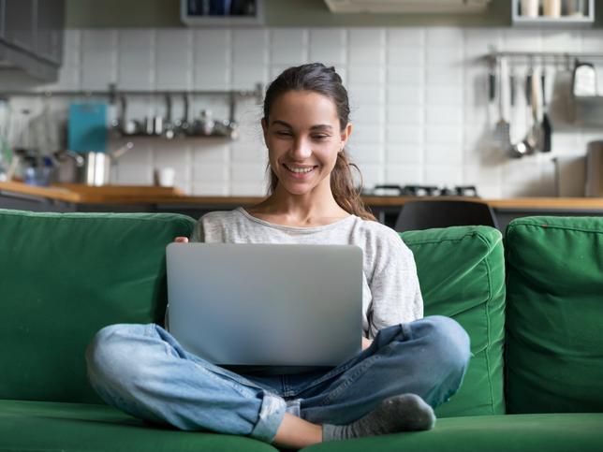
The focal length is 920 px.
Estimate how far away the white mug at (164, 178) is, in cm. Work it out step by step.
Edges: (153, 176), (175, 176)
Actual size ≈ 12.2 cm
Size in the image = 175 - 153 = 22 px
Distance from the camera = focal length · actual size / size in the image = 920 · 12.2 / 22 = 510.2 cm
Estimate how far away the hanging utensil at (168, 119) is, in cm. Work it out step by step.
Edges: (169, 93), (169, 139)
Actual size ≈ 25.2 cm
Size in the image = 139 - 93 = 46 px
Distance from the camera = focal length · actual size / size in the image = 920 · 25.2 / 46 = 504.0 cm
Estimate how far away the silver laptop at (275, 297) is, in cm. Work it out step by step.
Edges: (167, 303), (362, 307)
Actual size ≈ 34.1 cm
Size in the image = √((362 - 167)² + (307 - 303)²) = 195 px
Distance from the camera = focal length · actual size / size in the image = 920 · 34.1 / 195 = 160.9 cm
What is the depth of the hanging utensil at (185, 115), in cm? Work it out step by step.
Edges: (187, 93), (182, 132)
Actual size ≈ 22.1 cm
Size in the image = √((187 - 182)² + (132 - 93)²) = 39 px
Distance from the camera = focal length · actual size / size in the image = 920 · 22.1 / 39 = 521.3 cm
